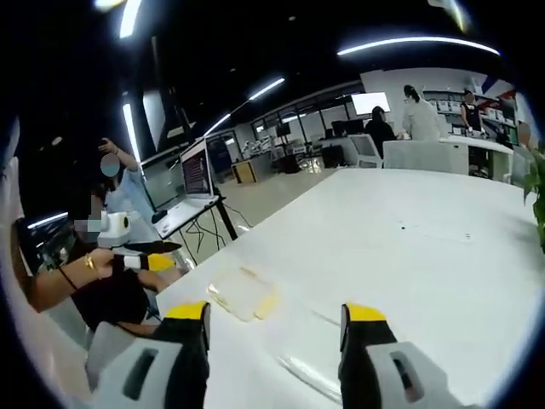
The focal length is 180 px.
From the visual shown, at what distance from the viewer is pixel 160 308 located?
1.277 feet

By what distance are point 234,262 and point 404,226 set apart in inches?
19.59

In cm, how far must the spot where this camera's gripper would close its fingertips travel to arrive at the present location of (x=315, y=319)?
19.5

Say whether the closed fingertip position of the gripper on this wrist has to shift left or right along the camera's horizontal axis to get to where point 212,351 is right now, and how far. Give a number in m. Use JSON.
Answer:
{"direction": "left", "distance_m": 0.122}

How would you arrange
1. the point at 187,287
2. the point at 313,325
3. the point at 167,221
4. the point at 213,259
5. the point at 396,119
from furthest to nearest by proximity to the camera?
1. the point at 396,119
2. the point at 167,221
3. the point at 213,259
4. the point at 187,287
5. the point at 313,325

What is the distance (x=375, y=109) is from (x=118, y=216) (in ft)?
8.33

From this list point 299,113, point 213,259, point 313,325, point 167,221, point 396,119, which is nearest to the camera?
point 313,325

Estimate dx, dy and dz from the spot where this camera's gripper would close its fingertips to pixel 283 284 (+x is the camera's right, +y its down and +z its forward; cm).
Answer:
(1.3, 8.9, 24.6)

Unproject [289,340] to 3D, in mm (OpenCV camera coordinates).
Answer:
(28, 201, 245)

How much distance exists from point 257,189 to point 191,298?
372.6cm

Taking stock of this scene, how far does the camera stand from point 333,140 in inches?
151.09

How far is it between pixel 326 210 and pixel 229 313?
0.47 meters

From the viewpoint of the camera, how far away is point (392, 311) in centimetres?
22.0

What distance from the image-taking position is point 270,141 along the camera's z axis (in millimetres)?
4719

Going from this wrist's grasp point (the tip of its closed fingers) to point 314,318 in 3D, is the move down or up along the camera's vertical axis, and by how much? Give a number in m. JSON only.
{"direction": "down", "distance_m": 0.119}

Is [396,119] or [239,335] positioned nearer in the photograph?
[239,335]

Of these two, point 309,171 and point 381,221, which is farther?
point 309,171

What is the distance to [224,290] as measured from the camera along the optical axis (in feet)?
1.32

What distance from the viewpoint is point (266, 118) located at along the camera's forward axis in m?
4.63

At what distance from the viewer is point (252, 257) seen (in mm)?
504

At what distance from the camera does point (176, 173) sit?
16.052 ft

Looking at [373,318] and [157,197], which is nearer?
[373,318]

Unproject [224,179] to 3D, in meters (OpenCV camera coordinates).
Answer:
(-1.466, -1.181, 5.225)

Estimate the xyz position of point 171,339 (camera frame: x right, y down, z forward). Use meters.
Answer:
(-0.048, 0.058, 0.061)

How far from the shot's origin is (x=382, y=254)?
1.134ft

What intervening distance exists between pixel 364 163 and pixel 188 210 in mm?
2154

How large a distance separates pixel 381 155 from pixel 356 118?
3291 millimetres
